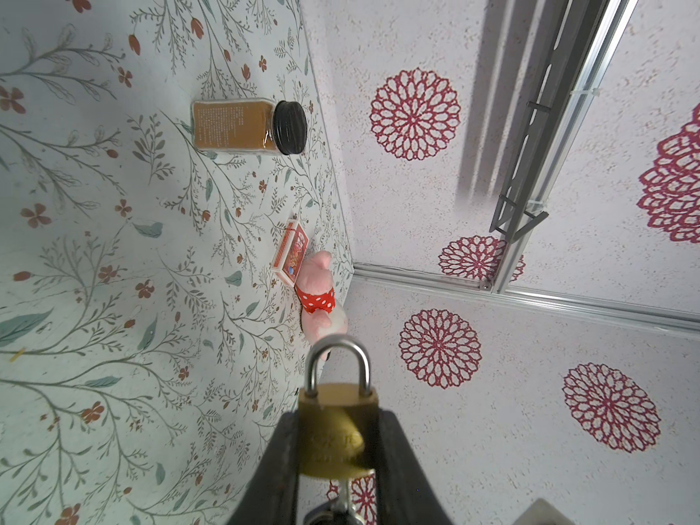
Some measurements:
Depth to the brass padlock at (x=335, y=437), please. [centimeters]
8.0 centimeters
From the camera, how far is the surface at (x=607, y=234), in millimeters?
628 millimeters
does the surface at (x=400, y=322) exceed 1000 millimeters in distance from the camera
no
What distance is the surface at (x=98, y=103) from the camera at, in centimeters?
20.2 centimeters
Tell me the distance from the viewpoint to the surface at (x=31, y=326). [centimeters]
18.2 centimeters
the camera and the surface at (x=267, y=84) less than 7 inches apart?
no
